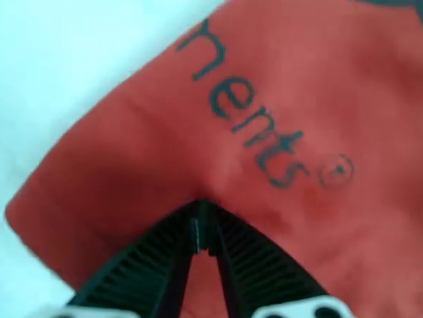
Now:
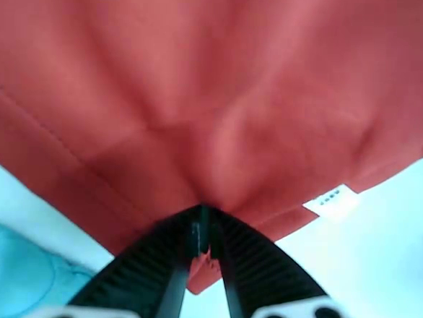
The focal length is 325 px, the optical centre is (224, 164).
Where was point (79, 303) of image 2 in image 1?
on the gripper
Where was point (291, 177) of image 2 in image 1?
hidden
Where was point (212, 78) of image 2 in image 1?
hidden
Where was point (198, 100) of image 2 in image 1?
hidden
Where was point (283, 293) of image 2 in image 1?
on the gripper
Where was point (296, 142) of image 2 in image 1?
hidden
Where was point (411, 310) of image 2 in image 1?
out of view
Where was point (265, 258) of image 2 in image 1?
on the gripper
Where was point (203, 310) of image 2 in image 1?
out of view
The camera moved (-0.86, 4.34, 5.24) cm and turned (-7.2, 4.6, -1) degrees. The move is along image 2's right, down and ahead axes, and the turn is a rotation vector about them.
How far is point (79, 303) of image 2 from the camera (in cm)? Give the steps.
Match in image 1: it moves with the camera, so can't triangulate
Estimated depth ≈ 7.9 cm
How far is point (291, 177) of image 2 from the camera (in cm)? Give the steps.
Match in image 1: hidden, so can't triangulate
Estimated depth ≈ 12.2 cm
